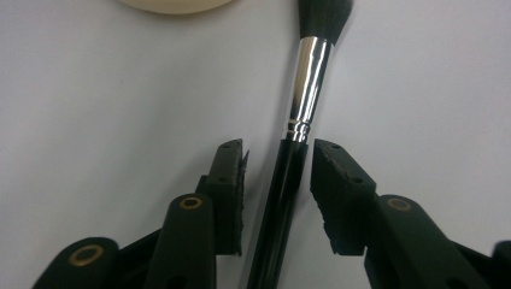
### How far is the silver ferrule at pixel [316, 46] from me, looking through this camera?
That's 99 millimeters.

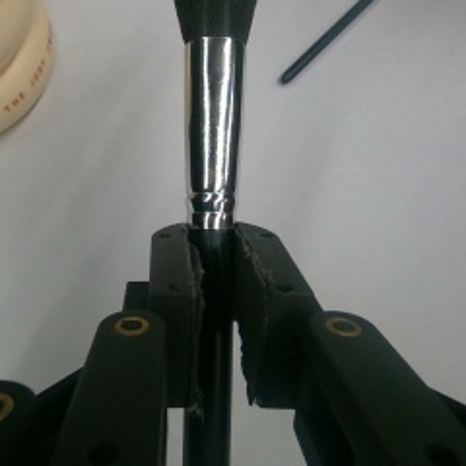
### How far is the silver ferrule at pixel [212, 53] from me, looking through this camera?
That's 85 millimeters.

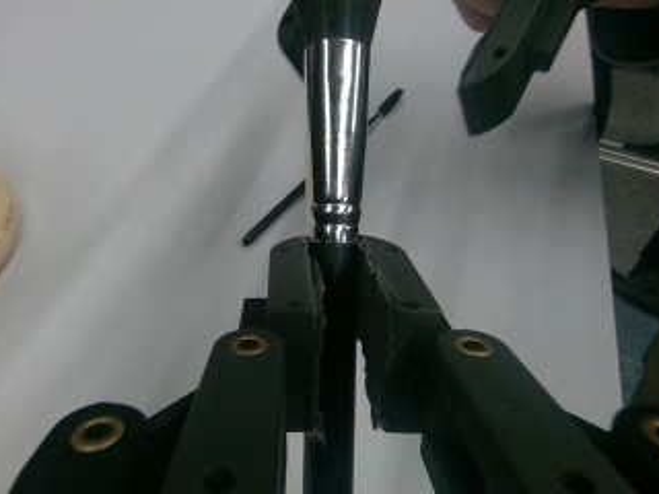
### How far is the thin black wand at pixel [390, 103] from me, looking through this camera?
That's 316 millimeters.

